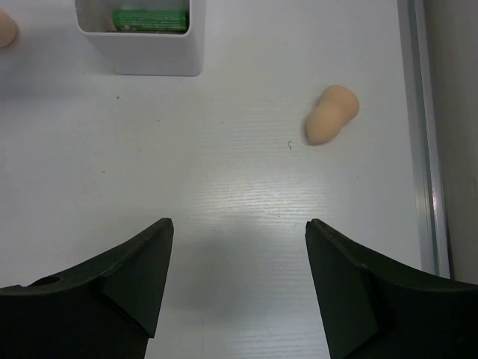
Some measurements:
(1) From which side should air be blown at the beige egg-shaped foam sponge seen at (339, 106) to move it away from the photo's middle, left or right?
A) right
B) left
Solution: B
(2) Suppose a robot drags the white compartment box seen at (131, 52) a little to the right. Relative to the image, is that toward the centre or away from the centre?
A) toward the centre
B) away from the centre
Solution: A
